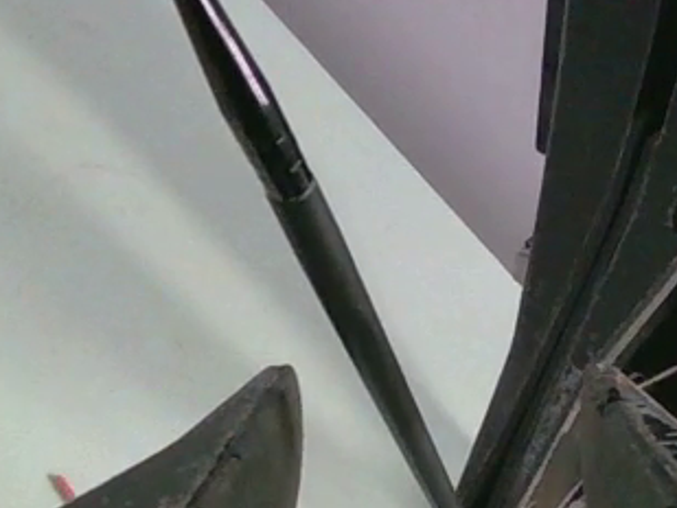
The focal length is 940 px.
> Looking at this photo, what's the depth of the spot at [112, 283]?
52.5 cm
> So which is further, the spot at [259, 226] or the spot at [621, 403]?
The spot at [259, 226]
> the spot at [614, 55] further than 10 cm from cam
Yes
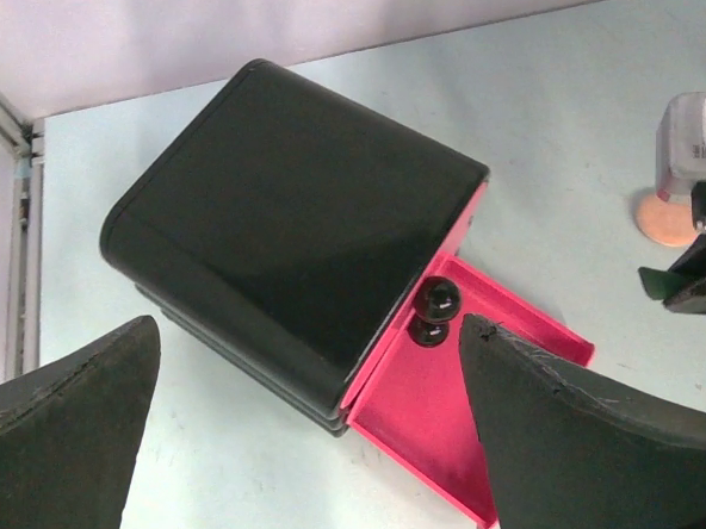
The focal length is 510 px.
> Looking at this photo, what's the depth of the black box at [283, 215]?
32.6 cm
> So which is further, the spot at [562, 64] or the spot at [212, 360]?
The spot at [562, 64]
> the spot at [649, 216] further than 100 cm from cam
No
